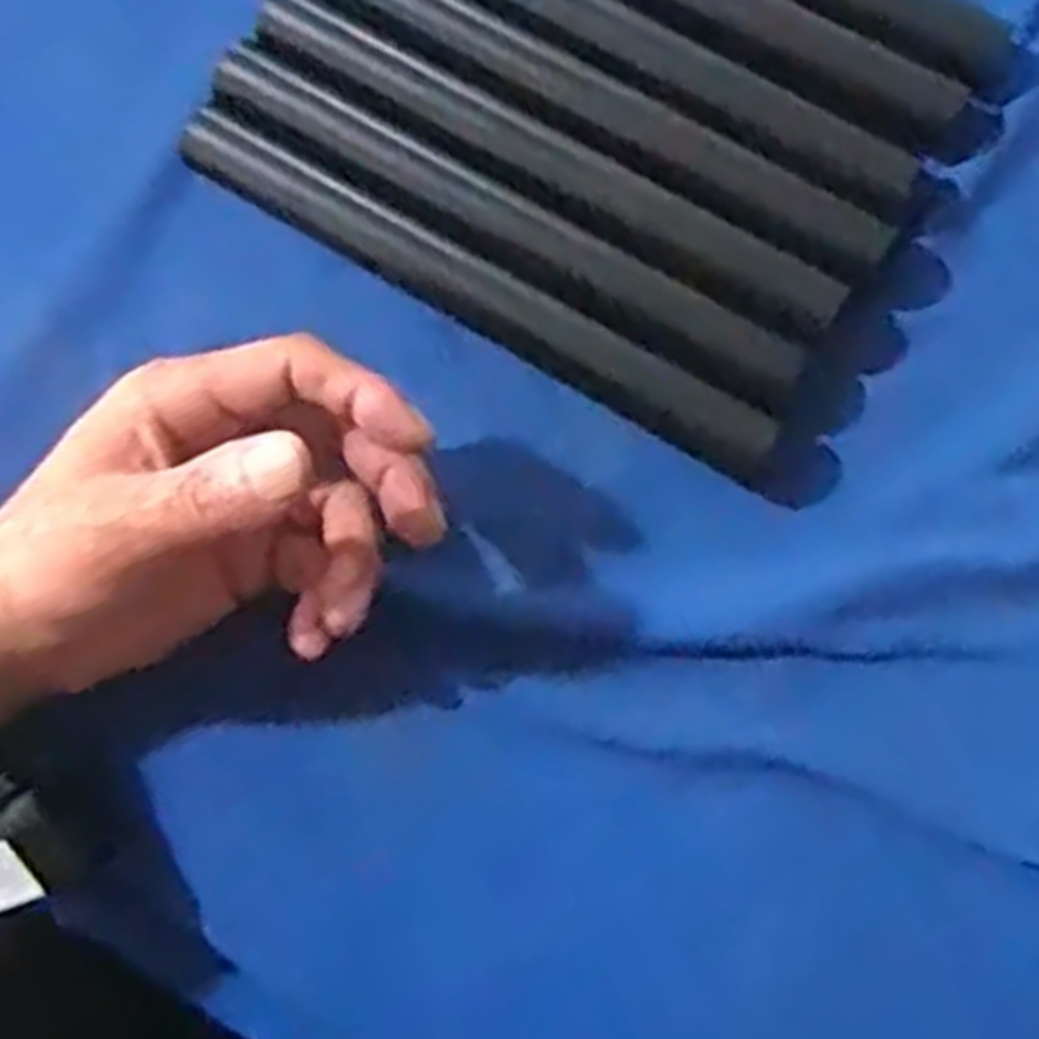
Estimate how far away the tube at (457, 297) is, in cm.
43.8
